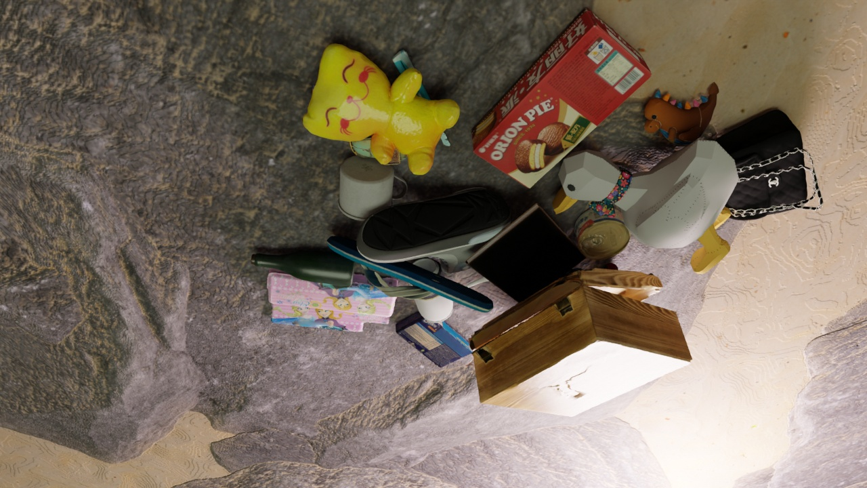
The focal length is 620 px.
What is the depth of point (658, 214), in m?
0.846
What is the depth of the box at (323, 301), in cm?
115.1
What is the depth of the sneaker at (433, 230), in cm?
98.0
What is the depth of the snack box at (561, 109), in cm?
86.1
